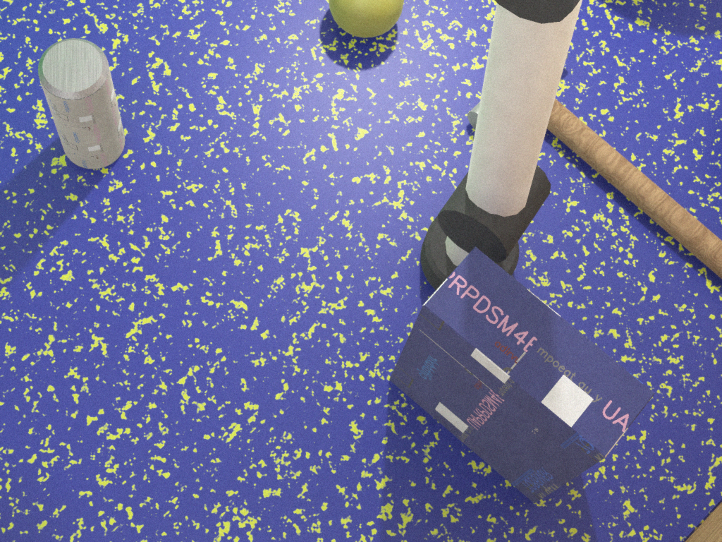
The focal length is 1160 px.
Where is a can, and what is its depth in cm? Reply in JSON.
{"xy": [82, 102], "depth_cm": 88.6}
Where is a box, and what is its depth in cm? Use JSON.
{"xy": [515, 379], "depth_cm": 76.2}
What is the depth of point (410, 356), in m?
0.873
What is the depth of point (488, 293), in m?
0.780
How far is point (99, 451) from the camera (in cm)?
92.0
